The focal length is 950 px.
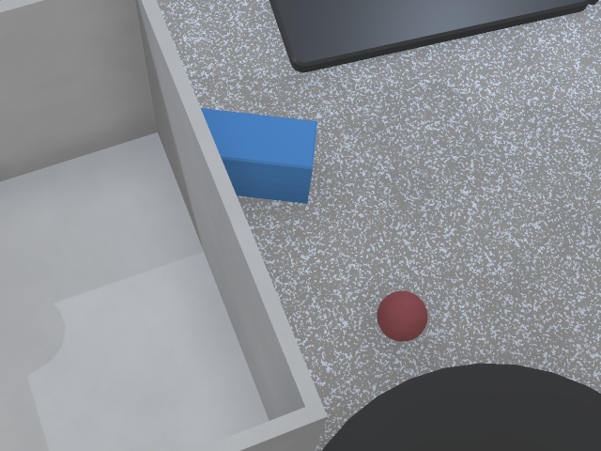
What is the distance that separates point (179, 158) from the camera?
57.1 centimetres

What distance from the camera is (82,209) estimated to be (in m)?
0.63

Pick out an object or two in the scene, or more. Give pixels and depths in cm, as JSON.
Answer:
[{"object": "ball", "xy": [402, 316], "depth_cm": 58.0}]

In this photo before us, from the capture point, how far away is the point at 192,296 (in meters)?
0.61

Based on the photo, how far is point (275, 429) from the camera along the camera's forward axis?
0.41 m

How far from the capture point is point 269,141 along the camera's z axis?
59.9cm

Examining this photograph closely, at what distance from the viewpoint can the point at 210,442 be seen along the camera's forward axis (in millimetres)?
571

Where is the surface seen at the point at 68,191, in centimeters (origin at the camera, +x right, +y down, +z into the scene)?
(-15.4, -2.3, 63.2)

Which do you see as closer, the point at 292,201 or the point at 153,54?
the point at 153,54

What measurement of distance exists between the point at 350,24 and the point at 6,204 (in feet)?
0.89

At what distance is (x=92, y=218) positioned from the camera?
62.5 centimetres

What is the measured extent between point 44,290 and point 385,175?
239mm

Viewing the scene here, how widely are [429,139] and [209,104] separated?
0.16m

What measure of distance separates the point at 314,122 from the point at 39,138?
17.5cm

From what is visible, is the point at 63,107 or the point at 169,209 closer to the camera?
the point at 63,107

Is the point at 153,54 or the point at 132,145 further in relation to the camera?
the point at 132,145

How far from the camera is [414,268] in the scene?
627mm

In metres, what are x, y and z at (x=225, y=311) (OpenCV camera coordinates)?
(-0.047, 0.055, 0.605)
